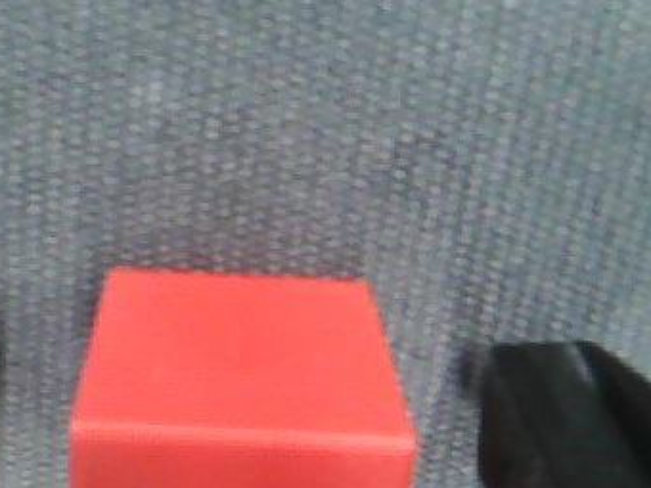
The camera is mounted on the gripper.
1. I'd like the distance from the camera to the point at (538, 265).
4.8 inches
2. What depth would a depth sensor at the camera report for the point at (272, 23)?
4.2 inches
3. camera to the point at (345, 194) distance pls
4.6 inches
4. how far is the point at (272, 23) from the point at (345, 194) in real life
0.9 inches
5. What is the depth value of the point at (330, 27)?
4.2 inches
